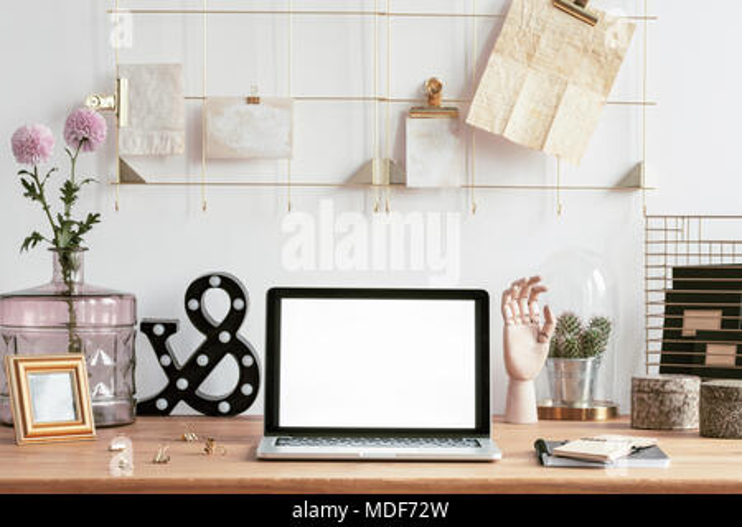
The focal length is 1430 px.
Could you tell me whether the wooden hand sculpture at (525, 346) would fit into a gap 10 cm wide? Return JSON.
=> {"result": true}
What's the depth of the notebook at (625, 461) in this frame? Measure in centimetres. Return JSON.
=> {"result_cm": 189}
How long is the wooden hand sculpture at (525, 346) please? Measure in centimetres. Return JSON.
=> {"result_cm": 22}
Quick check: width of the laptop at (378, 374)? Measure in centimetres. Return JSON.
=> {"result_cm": 32}
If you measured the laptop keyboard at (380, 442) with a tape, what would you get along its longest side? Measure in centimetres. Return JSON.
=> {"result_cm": 28}
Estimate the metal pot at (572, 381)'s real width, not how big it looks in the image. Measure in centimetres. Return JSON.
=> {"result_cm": 9}
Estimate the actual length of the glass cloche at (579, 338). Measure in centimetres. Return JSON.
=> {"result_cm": 27}
